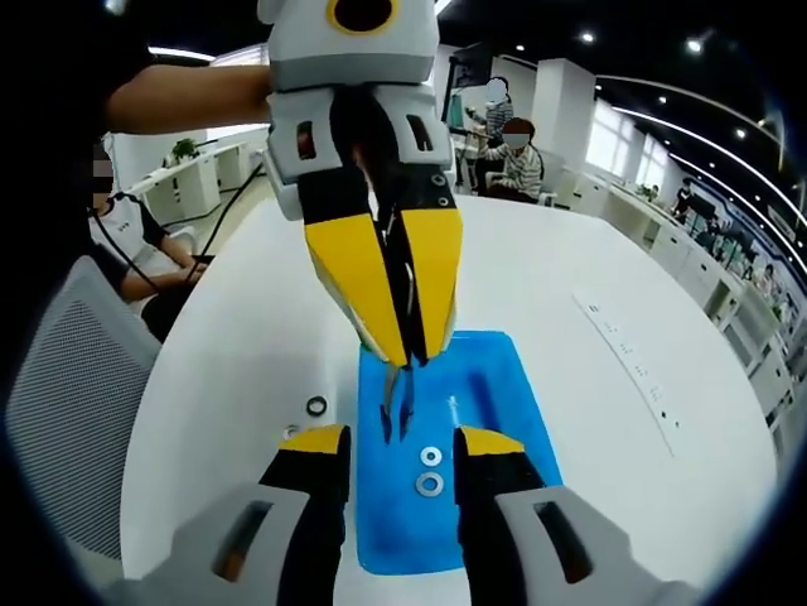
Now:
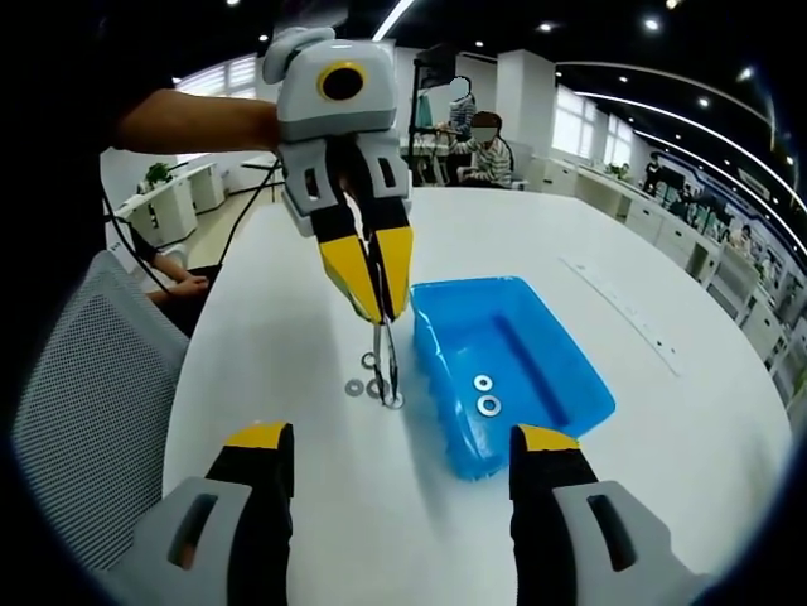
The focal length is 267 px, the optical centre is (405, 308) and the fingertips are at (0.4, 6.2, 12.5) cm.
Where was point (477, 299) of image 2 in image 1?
[459, 353]
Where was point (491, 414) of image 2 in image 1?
[431, 495]
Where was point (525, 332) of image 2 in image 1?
[501, 400]
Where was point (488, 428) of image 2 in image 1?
[426, 512]
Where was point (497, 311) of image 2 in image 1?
[476, 368]
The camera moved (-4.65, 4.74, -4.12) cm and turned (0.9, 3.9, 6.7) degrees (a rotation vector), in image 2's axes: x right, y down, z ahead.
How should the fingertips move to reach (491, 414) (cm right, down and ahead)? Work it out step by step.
Match in image 1: (431, 495)
Lens distortion: too large to triangulate
Estimated depth ≈ 19.2 cm
Right of the camera ≈ 6.8 cm
Down from the camera ≈ 8.4 cm
Offset = (right, down, depth) − fingertips = (6.8, 8.4, 19.2) − (0.4, 6.2, 12.5) = (6.4, 2.2, 6.7) cm
Between the fingers? no
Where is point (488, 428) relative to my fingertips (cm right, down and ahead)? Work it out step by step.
Match in image 1: (426, 512)
Lens distortion: too large to triangulate
Estimated depth ≈ 18.5 cm
Right of the camera ≈ 6.4 cm
Down from the camera ≈ 9.3 cm
Offset = (right, down, depth) − fingertips = (6.4, 9.3, 18.5) − (0.4, 6.2, 12.5) = (6.0, 3.1, 6.0) cm
Between the fingers? no
